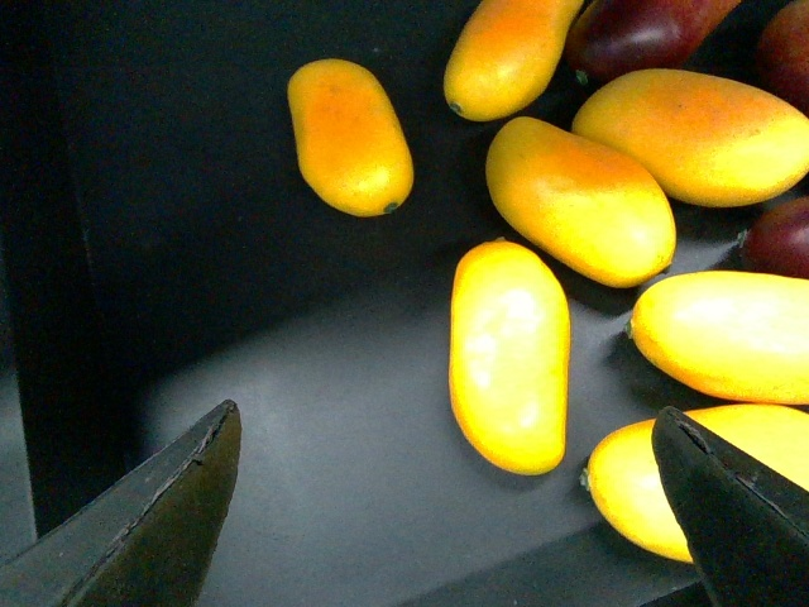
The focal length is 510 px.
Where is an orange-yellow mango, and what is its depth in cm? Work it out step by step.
Pixel: (579, 195)
Opposite edges: (488, 151), (673, 252)
Apparent size = √((673 − 488)² + (252 − 151)²) = 211 px
Real size ≈ 11.4 cm
Depth = focal length × real size / apparent size = 510 × 11.4 / 211 = 27.6 cm
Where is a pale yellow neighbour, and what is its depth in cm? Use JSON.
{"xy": [728, 330], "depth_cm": 22.1}
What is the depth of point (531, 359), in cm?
23.6
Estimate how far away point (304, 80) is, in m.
0.31
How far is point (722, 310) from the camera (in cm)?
22.3
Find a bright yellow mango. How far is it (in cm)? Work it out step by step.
Pixel: (508, 357)
Opposite edges: (510, 242), (510, 472)
Apparent size = 472 − 242 = 230 px
Real size ≈ 11.4 cm
Depth = focal length × real size / apparent size = 510 × 11.4 / 230 = 25.3 cm
